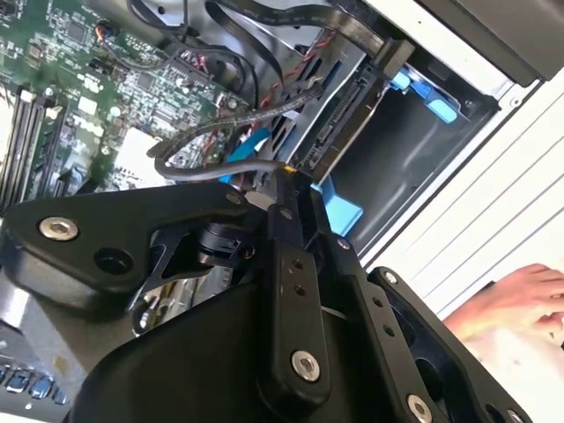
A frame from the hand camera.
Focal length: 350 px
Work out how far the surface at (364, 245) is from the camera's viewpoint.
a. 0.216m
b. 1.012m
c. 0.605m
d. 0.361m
a
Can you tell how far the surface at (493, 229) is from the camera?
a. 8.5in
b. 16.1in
b
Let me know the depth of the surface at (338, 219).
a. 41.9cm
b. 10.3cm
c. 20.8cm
c
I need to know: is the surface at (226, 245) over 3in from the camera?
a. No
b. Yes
b
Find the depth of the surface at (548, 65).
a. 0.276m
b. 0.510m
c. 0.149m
c
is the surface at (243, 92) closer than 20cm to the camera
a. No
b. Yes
a
